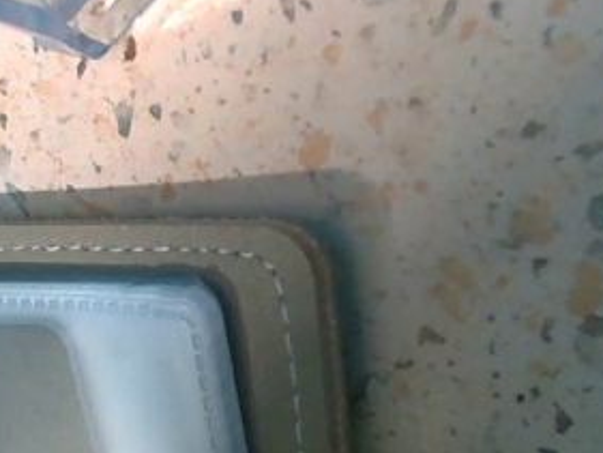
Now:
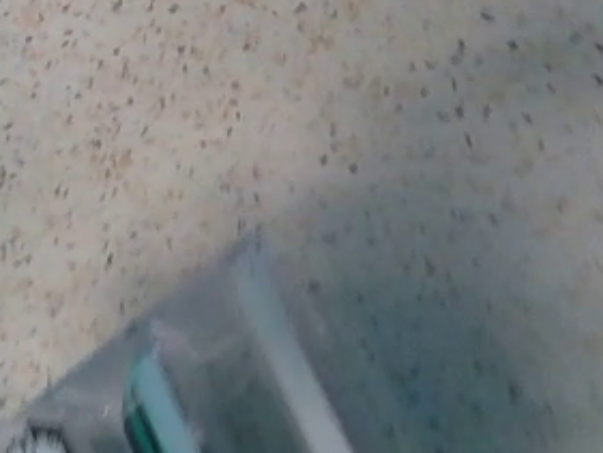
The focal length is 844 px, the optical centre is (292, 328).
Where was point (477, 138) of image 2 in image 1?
out of view
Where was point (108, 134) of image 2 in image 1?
out of view
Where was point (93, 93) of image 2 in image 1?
out of view
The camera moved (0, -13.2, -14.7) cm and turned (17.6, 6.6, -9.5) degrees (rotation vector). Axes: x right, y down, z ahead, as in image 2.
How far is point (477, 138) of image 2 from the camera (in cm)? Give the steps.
In image 1: out of view, so can't triangulate
Depth by eye ~ 19.9 cm
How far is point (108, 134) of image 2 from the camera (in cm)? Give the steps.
In image 1: out of view, so can't triangulate
Depth by eye ~ 24.4 cm
